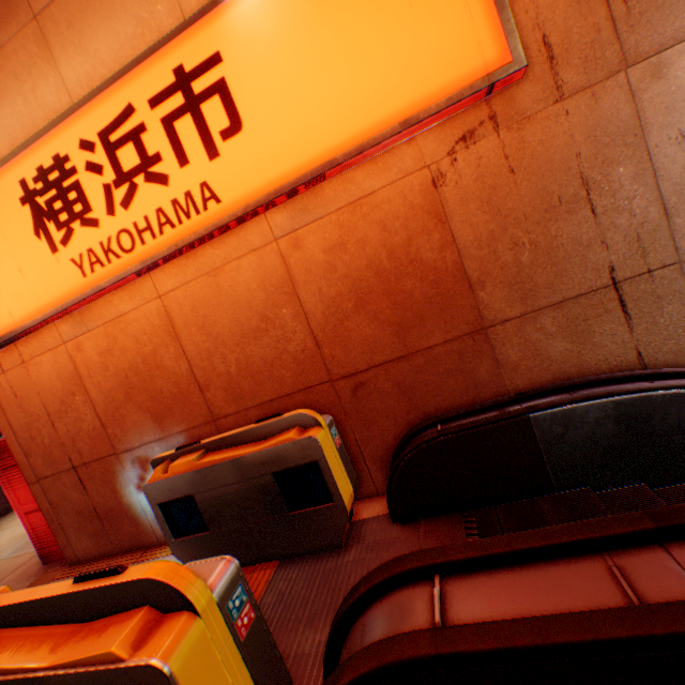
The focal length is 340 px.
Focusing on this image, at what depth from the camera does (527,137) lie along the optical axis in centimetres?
272

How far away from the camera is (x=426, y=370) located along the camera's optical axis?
3.24m

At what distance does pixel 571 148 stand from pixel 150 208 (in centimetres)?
373

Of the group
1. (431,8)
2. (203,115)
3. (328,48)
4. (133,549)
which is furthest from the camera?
(133,549)

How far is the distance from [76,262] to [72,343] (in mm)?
1060

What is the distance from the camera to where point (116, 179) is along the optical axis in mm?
3381

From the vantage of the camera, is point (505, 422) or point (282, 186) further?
point (282, 186)

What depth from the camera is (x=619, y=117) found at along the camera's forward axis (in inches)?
101

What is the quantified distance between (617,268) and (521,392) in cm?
124

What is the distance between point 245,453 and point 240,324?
1.30m

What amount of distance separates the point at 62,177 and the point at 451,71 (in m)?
3.82

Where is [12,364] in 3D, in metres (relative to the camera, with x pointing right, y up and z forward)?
(-4.25, -0.28, 4.41)

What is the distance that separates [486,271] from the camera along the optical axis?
2965 mm

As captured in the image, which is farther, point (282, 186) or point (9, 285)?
point (9, 285)

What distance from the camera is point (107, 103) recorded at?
3254 millimetres

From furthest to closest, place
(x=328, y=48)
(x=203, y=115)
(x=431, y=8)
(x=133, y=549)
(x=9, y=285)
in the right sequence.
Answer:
1. (x=133, y=549)
2. (x=9, y=285)
3. (x=203, y=115)
4. (x=328, y=48)
5. (x=431, y=8)

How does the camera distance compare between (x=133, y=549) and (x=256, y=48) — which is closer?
(x=256, y=48)

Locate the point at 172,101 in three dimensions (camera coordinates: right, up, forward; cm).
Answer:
(-154, 219, 311)

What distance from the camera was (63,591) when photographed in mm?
1535

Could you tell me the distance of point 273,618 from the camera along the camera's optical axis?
2547 millimetres

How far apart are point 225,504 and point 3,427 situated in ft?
12.5

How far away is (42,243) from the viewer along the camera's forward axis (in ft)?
12.2

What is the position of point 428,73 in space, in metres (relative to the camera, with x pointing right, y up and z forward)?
(0.66, 2.06, 2.62)
